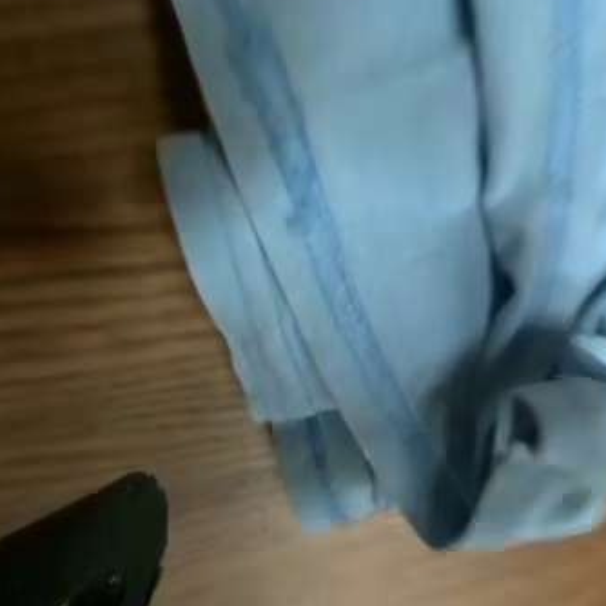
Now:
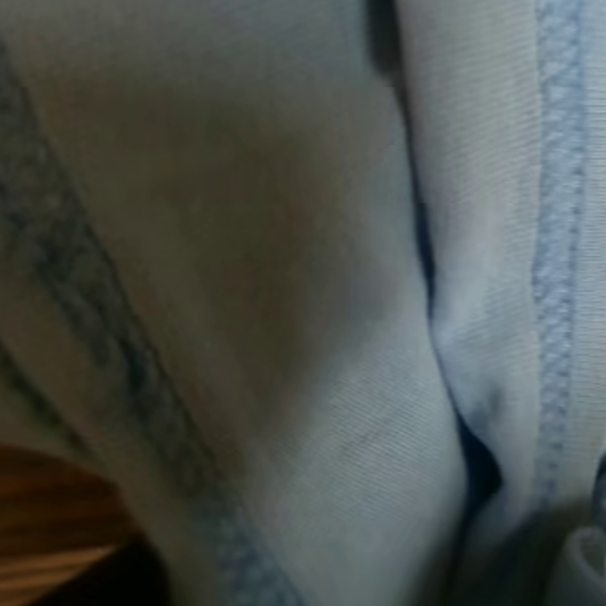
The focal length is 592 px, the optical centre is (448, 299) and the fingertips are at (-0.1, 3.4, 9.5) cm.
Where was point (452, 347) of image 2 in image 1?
[493, 208]
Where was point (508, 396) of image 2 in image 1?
[525, 242]
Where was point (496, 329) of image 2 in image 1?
[521, 198]
